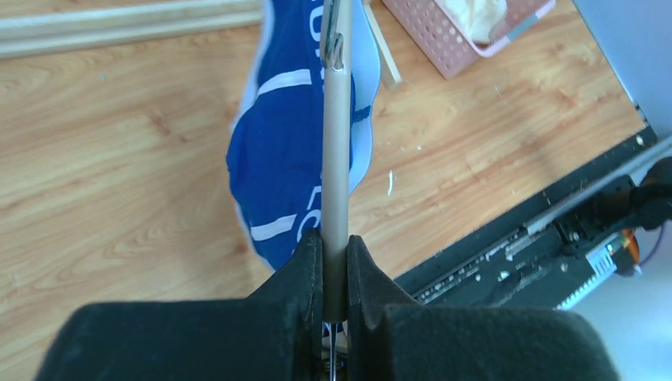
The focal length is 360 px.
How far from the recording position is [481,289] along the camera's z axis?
47.5 centimetres

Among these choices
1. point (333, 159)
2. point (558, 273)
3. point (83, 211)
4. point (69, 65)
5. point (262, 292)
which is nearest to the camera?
point (262, 292)

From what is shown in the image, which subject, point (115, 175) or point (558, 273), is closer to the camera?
point (115, 175)

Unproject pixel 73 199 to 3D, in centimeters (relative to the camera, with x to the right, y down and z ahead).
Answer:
(-26.8, 0.9, 36.4)

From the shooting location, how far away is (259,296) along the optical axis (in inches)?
3.12

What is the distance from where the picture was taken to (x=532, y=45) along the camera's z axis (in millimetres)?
621

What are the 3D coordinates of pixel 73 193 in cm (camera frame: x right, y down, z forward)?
(-26.9, 0.3, 36.5)

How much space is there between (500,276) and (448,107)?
0.25 m

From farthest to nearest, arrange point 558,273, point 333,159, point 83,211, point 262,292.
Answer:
point 558,273 > point 83,211 > point 333,159 > point 262,292

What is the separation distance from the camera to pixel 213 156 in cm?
41.5

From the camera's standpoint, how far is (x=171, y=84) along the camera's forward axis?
1.380ft

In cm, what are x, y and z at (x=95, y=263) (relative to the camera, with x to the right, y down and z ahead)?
(-24.1, 7.3, 35.6)

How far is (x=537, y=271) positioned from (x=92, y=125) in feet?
1.96

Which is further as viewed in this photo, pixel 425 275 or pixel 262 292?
pixel 425 275

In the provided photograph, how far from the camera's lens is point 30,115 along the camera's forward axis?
14.60 inches

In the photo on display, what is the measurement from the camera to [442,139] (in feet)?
1.69

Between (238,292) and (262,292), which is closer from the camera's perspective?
(262,292)

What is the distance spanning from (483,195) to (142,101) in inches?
18.13

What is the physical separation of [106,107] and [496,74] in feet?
1.83

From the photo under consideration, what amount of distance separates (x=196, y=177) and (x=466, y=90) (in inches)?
16.32

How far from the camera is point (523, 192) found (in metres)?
0.54

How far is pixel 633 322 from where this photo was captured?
536 mm
